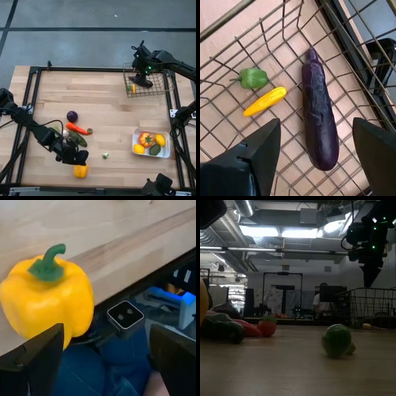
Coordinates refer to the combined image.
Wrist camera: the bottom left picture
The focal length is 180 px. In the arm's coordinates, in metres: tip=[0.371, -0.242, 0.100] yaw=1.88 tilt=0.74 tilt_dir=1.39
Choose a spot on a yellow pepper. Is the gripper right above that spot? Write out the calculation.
Yellow pepper: pixel (46, 298)
Where the gripper would land: (64, 298)
Gap right in the picture ≈ -0.012 m
Gap up in the picture ≈ 0.004 m
Picture right, in the arm's axes = (cos(yaw), sin(yaw)) = (cos(1.88), sin(1.88)) = (-0.304, 0.953)
Picture up, in the arm's axes = (-sin(yaw), cos(yaw)) = (-0.953, -0.304)
Move = gap right × picture right + gap up × picture up = -0.012 × (-0.304, 0.953) + 0.004 × (-0.953, -0.304) = (0.000, -0.013) m
Target = tip + move = (0.371, -0.242) + (0.000, -0.013) = (0.371, -0.255) m
Length of the move = √(0.000² + (-0.013)²) = 0.013 m
Lined up (within 0.02 m)? 0.013 < 0.02, so yes
